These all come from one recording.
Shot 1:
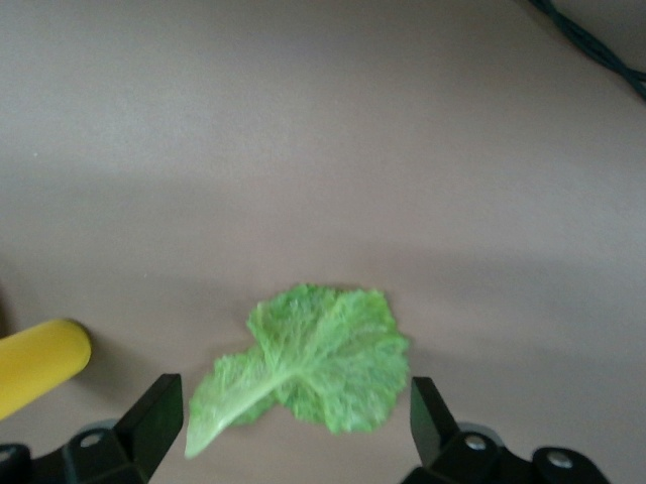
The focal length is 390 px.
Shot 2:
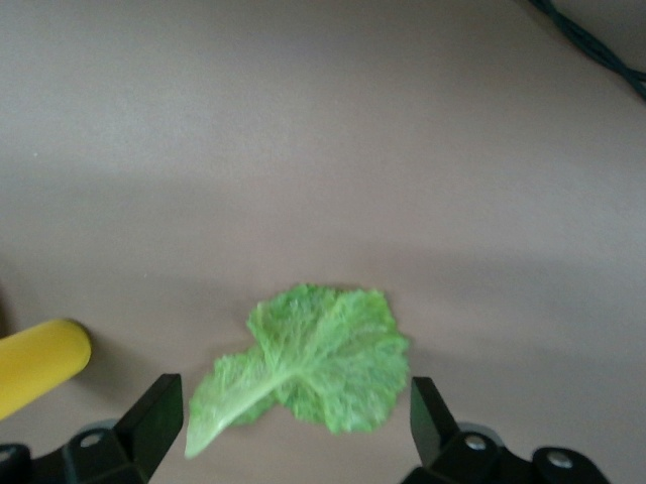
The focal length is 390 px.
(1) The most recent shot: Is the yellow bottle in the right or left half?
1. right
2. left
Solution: 2. left
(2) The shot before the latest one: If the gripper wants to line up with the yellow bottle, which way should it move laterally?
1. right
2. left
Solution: 2. left
